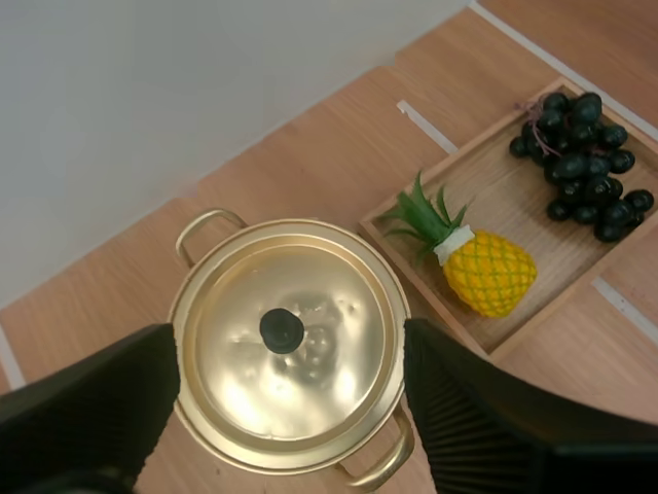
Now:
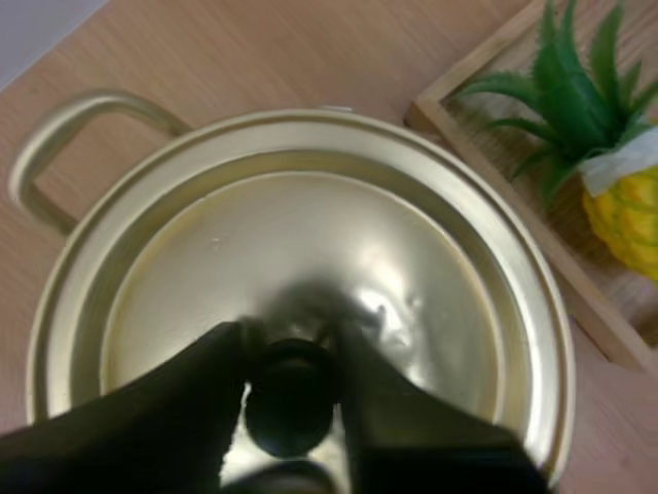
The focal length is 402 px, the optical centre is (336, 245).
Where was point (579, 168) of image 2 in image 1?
[435, 252]
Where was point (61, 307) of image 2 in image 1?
[183, 298]
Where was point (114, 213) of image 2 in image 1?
[213, 259]
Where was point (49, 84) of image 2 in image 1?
[173, 210]
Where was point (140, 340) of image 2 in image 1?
[215, 317]
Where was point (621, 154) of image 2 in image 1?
[445, 243]
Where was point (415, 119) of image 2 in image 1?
[361, 231]
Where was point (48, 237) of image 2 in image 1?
[158, 287]
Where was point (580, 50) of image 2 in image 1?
[448, 199]
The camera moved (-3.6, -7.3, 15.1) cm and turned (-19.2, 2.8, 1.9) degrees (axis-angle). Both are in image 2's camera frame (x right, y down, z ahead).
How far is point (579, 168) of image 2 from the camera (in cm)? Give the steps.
Match in image 1: (435, 252)
Lens distortion: small
With the camera's turn undone = (435, 252) rotated by (19.2, -2.8, -1.9) degrees = (417, 110)
Shift in x = 417 - 579 = -162 px
Pixels from centre = 417 - 336 = 81 px
Depth = (focal length * move right - pixels from centre * move ahead) / shift = (402 * (-3.6) - 81 * 15.1) / (-162) = (-1447.2 - 1223.1) / (-162) = -2670.3 / (-162) = 16.5 cm
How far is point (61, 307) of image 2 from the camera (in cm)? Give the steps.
Match in image 1: (183, 298)
Lens distortion: small
With the camera's turn undone = (183, 298) rotated by (19.2, -2.8, -1.9) degrees = (158, 167)
Shift in y = 167 - 307 = -140 px
Pixels from centre = 167 - 245 = -78 px
Depth = (focal length * move down - pixels from centre * move ahead) / shift = (402 * (-7.3) - (-78) * 15.1) / (-140) = (-2934.6 - (-1177.8)) / (-140) = -1756.8 / (-140) = 12.5 cm
